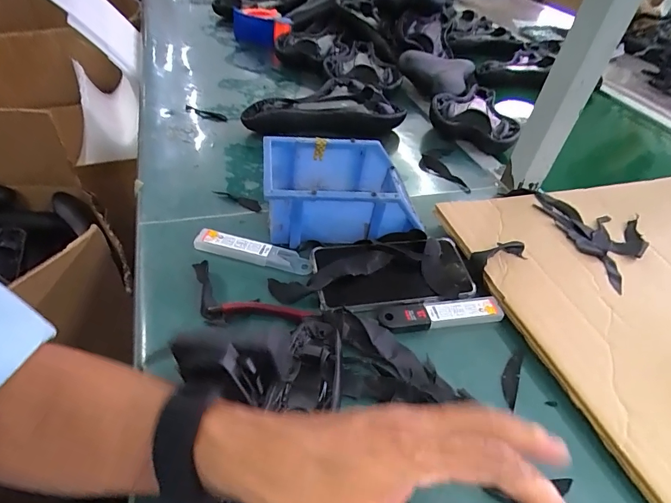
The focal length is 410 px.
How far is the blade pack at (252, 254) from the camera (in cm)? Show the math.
Edges: (195, 237), (311, 266)
Real span ≈ 12.8 cm
Apparent span = √((311 - 195)² + (266 - 237)²) = 120 px
Depth = focal length × real span / apparent span = 410 × 12.8 / 120 = 43.7 cm
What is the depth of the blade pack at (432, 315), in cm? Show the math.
Edges: (378, 321), (501, 309)
Real span ≈ 12.3 cm
Apparent span = √((501 - 378)² + (321 - 309)²) = 124 px
Depth = focal length × real span / apparent span = 410 × 12.3 / 124 = 40.7 cm
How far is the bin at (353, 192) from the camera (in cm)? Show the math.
Edges: (263, 194), (408, 194)
Real span ≈ 16.9 cm
Apparent span = 408 - 263 = 145 px
Depth = focal length × real span / apparent span = 410 × 16.9 / 145 = 47.8 cm
